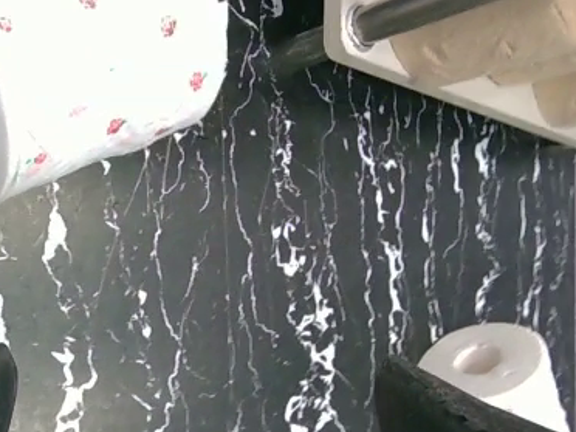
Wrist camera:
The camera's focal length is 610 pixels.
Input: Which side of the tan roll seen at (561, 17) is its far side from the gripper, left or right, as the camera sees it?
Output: Right
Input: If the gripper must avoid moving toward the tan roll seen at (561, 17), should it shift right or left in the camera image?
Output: Left
